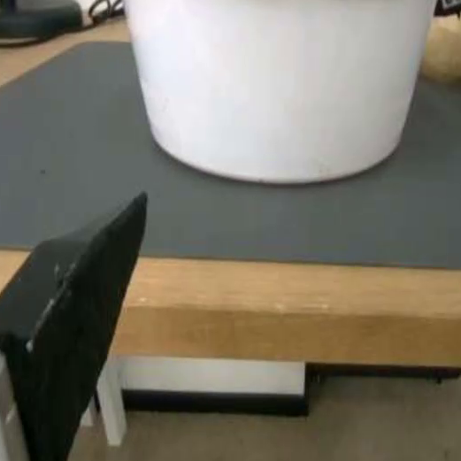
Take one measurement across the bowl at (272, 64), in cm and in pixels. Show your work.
Actual span ≈ 18.6 cm
Opposite edges: (134, 58), (418, 72)
Span in pixels = √((418 − 134)² + (72 − 58)²) = 284 px
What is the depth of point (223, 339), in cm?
20.1
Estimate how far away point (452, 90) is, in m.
0.448
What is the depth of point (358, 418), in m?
1.121
